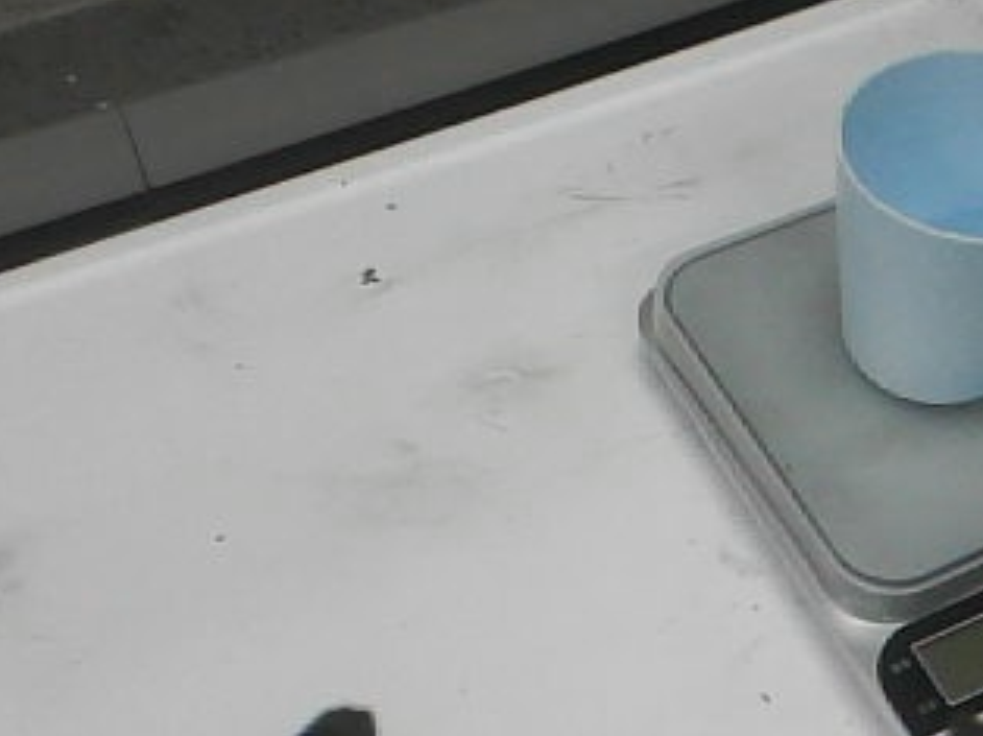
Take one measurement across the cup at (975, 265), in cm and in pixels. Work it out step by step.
Physical span ≈ 9.9 cm
Edge pixels: (975, 51), (975, 399)
Apparent span = 399 - 51 = 348 px
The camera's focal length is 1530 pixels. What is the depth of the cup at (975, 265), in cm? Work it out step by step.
Depth = focal length × physical span / apparent span = 1530 × 9.9 / 348 = 43.5 cm
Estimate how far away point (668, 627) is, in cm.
45.9
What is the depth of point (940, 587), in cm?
43.2
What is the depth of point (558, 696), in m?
0.44
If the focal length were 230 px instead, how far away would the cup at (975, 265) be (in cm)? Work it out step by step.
Depth = focal length × physical span / apparent span = 230 × 9.9 / 348 = 6.5 cm
